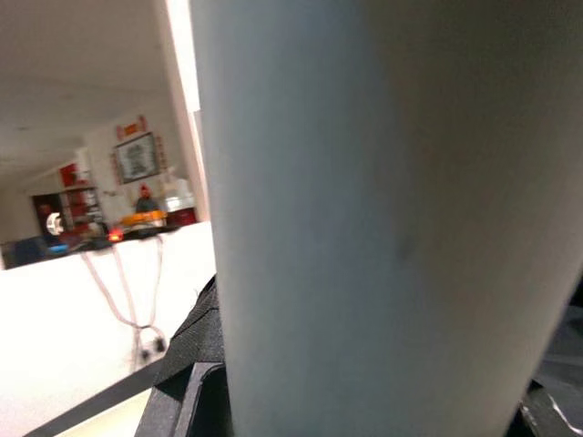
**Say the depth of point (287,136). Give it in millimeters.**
46 millimeters

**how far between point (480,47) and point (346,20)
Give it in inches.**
0.6 inches

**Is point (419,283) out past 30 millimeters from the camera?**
yep

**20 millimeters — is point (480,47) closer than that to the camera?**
nope

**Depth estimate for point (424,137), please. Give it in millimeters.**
43 millimeters

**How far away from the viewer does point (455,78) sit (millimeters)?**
41 millimeters

